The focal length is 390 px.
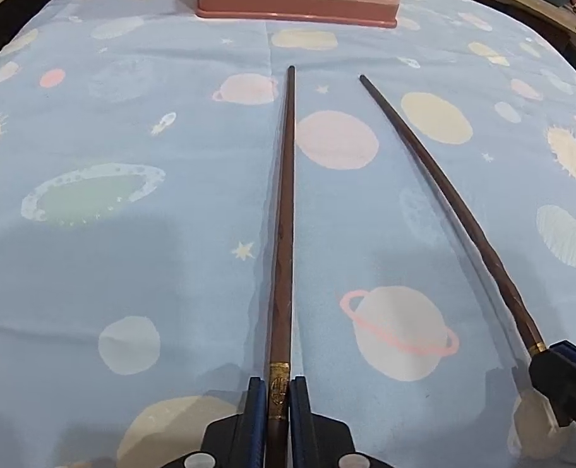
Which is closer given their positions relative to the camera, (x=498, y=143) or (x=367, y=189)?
(x=367, y=189)

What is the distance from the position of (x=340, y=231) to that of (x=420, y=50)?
0.224m

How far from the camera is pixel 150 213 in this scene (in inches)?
6.59

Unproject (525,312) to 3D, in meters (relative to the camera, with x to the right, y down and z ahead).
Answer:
(0.108, 0.032, 0.150)

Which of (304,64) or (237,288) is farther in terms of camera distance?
(304,64)

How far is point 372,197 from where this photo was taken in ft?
0.618

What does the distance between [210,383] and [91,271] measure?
0.070m

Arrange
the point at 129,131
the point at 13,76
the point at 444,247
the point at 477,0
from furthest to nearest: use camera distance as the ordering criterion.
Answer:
the point at 477,0 > the point at 13,76 > the point at 129,131 > the point at 444,247

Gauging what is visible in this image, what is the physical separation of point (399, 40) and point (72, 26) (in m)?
0.290

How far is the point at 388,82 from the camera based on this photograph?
25.5 centimetres

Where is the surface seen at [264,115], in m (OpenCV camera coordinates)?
(-0.013, -0.068, 0.215)

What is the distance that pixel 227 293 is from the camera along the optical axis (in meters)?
0.150

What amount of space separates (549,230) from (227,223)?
0.187 metres

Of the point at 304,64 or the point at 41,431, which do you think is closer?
the point at 41,431

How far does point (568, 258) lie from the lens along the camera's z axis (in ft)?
0.618

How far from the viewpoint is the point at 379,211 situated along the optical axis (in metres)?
0.184

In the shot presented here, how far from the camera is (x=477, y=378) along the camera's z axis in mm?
141

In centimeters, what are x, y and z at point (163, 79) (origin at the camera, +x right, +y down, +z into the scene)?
(-7.8, -10.2, 22.9)

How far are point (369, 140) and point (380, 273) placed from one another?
0.284ft

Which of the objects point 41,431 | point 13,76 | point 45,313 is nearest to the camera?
point 41,431

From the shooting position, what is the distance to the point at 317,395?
131 millimetres

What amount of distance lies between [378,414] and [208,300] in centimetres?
7.8

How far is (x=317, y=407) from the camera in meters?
0.128
